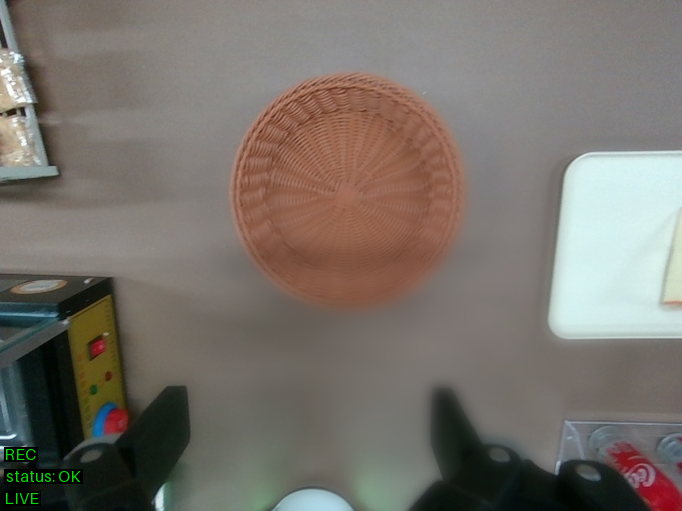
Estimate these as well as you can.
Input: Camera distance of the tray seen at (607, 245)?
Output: Its depth is about 57.6 centimeters.
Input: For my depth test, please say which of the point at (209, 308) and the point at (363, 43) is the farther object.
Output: It's the point at (209, 308).
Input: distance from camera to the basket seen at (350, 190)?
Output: About 55.3 centimeters from the camera.
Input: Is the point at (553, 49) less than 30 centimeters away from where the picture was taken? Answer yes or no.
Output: no
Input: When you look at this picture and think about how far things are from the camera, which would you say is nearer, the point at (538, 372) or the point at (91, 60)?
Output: The point at (91, 60) is nearer.
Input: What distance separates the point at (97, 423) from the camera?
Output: About 57.1 centimeters.
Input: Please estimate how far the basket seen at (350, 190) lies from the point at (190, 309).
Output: Around 29.9 centimeters.
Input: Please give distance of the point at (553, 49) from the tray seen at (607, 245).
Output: They're about 27.3 centimeters apart.
